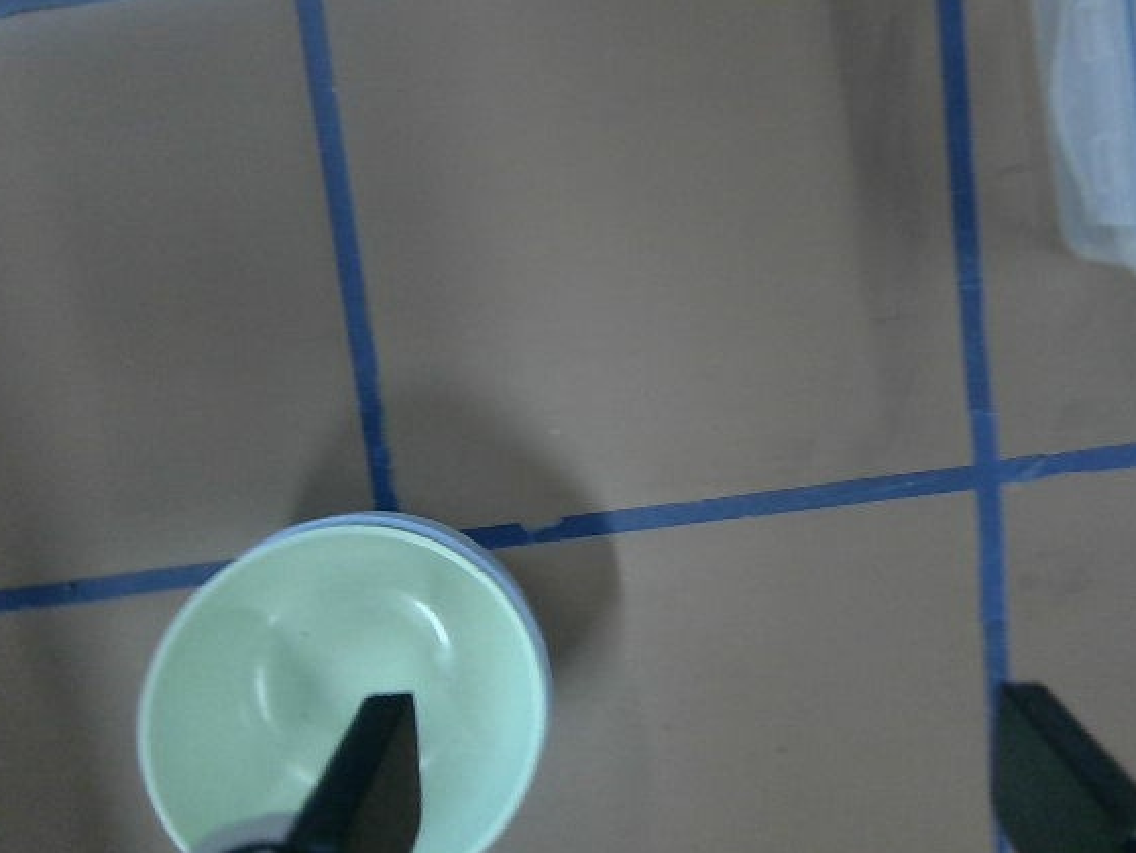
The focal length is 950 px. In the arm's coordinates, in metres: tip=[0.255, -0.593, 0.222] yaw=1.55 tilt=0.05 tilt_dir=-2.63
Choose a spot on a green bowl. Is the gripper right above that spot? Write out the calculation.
Green bowl: pixel (351, 607)
Where the gripper would land: (674, 470)
Offset right in the picture ≈ -0.135 m
Offset up in the picture ≈ -0.053 m
Picture right, in the arm's axes = (cos(yaw), sin(yaw)) = (cos(1.55), sin(1.55)) = (0.021, 1.000)
Picture up, in the arm's axes = (-sin(yaw), cos(yaw)) = (-1.000, 0.021)
Move = offset right · picture right + offset up · picture up = -0.135 · (0.021, 1.000) + (-0.053) · (-1.000, 0.021) = (0.050, -0.136) m
Target = tip + move = (0.255, -0.593) + (0.050, -0.136) = (0.305, -0.729) m
Length of the move = √(0.050² + (-0.136)²) = 0.145 m
Lined up (within 0.02 m)? 0.145 ≥ 0.02, so no
